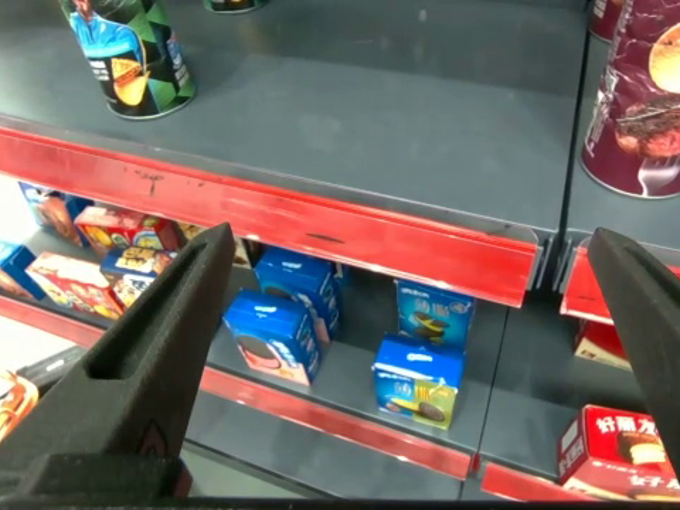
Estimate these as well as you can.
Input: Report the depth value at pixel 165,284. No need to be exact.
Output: 4 inches.
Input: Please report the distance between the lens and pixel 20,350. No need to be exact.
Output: 51 inches.
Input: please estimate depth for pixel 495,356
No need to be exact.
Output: 25 inches.
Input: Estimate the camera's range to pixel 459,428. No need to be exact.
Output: 23 inches.
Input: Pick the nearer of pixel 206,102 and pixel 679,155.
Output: Pixel 679,155.
